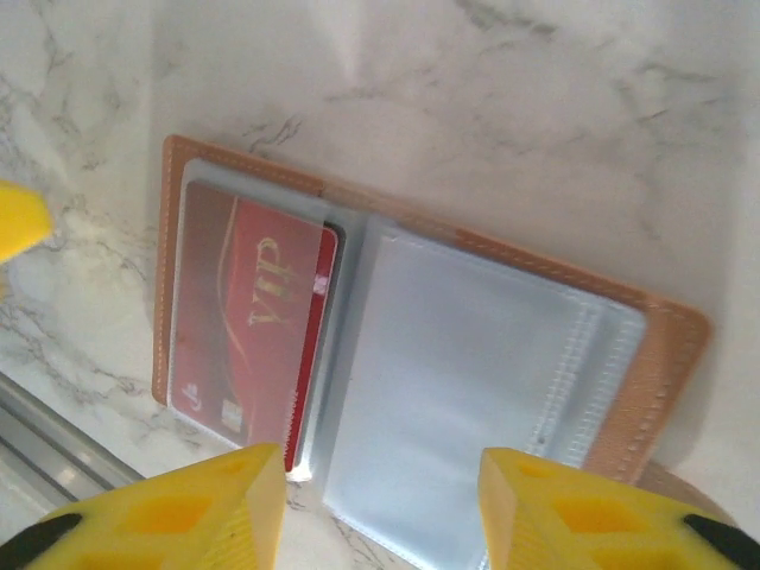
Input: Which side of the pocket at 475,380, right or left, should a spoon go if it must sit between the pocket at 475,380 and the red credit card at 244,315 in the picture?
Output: left
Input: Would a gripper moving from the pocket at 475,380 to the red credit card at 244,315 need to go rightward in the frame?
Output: no
